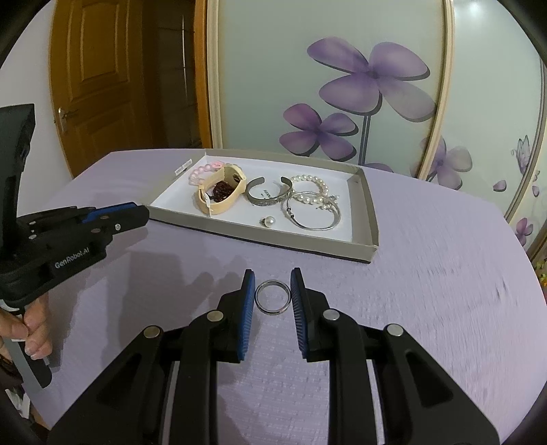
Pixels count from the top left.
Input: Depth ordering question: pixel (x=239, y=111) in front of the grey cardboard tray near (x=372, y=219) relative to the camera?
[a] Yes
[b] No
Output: [b]
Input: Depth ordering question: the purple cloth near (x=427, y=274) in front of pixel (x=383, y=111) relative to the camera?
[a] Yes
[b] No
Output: [a]
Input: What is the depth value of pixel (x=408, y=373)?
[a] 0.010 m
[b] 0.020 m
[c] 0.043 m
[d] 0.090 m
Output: [c]
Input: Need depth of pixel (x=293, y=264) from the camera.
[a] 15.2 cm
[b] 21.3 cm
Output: [b]
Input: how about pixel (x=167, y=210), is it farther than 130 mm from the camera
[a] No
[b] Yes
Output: [b]
